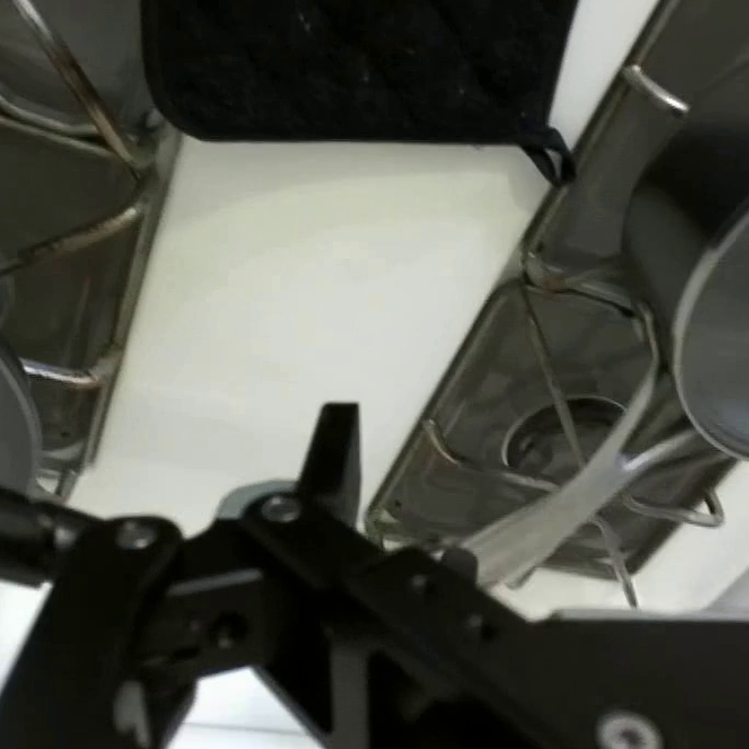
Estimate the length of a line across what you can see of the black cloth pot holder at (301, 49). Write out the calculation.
True size ≈ 16.9 cm
Edges: (147, 71), (559, 71)
Size in pixels = 559 - 147 = 412 px
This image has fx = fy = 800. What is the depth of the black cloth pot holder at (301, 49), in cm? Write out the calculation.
Depth = focal length × true size / size in pixels = 800 × 16.9 / 412 = 32.8 cm
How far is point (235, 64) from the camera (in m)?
0.322
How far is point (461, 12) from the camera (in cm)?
32.2
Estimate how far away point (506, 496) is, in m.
0.525
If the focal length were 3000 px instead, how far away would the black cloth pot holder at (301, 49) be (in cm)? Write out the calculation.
Depth = focal length × true size / size in pixels = 3000 × 16.9 / 412 = 123.1 cm
